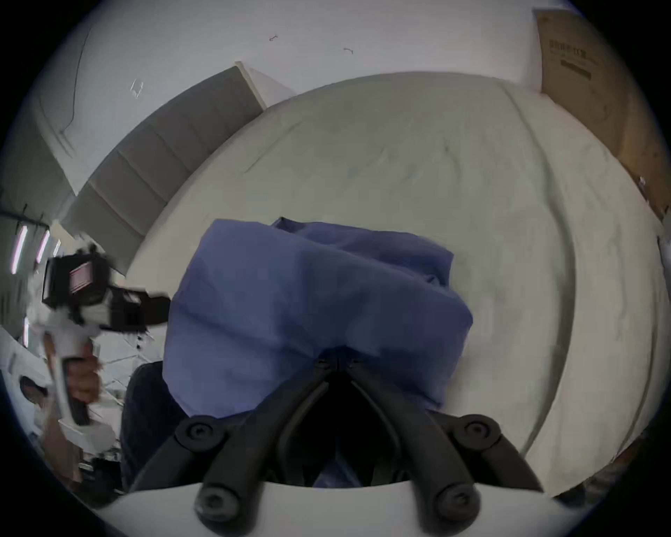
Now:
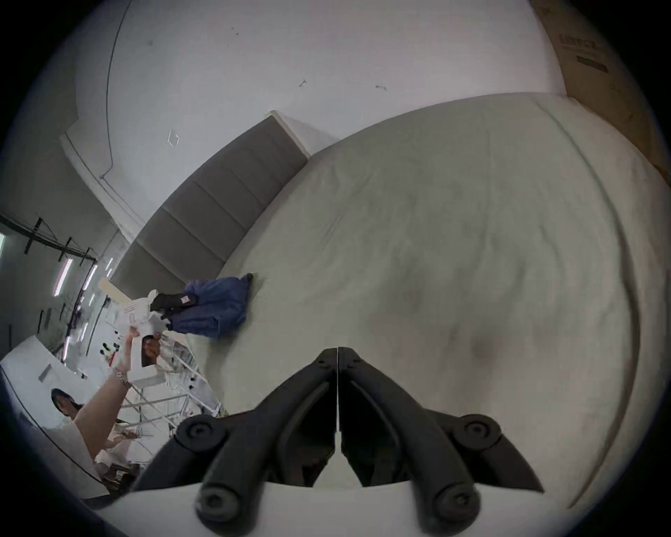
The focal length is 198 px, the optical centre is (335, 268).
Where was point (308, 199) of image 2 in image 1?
[249, 141]
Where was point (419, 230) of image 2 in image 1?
[326, 152]
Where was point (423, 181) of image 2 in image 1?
[348, 121]
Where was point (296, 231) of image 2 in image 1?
[230, 165]
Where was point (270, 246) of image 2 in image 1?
[205, 181]
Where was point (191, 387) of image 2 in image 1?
[139, 347]
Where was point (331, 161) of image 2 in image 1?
[282, 111]
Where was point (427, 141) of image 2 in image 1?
[371, 95]
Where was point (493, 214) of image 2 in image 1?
[400, 140]
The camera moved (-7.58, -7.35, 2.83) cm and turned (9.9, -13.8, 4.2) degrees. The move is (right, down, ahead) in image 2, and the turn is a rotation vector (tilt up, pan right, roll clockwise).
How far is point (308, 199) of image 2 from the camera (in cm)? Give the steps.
In image 1: (249, 141)
Lens distortion: too large to triangulate
Depth ≈ 57.9 cm
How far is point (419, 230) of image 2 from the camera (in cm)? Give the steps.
In image 1: (326, 152)
Lens distortion: too large to triangulate
Depth ≈ 26.1 cm
